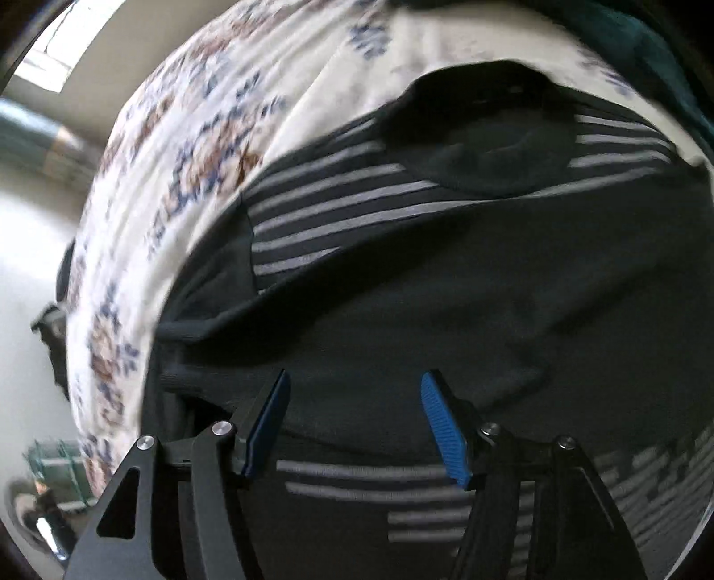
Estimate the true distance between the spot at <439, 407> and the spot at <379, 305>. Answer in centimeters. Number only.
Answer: 6.8
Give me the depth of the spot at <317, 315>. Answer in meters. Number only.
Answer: 0.148
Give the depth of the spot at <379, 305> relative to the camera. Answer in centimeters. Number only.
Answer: 14.1
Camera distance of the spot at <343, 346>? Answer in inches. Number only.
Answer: 5.6
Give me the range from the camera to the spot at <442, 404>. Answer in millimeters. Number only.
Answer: 83
